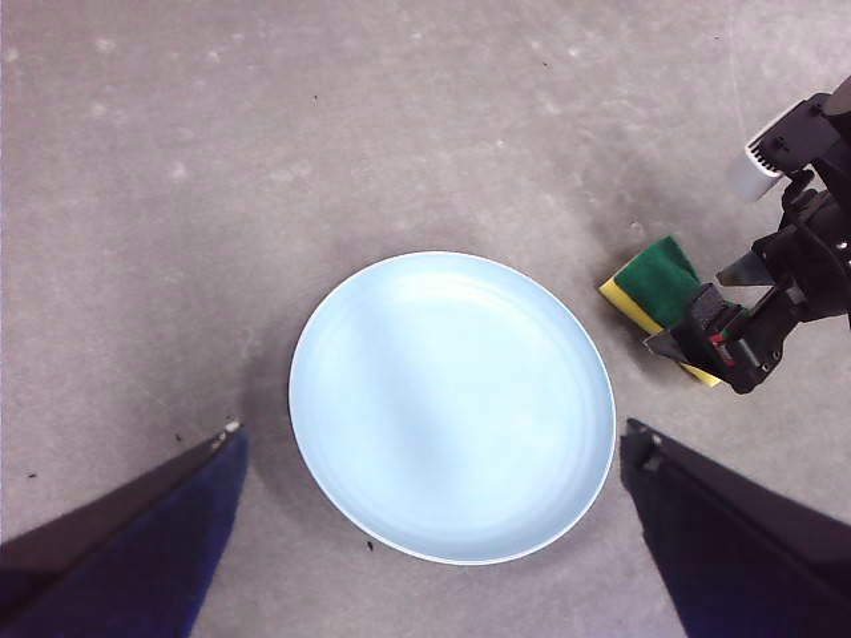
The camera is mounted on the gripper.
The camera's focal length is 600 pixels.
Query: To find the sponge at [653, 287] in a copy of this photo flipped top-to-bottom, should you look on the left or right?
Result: Right.
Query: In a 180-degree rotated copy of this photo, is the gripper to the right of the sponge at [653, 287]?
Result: Yes.
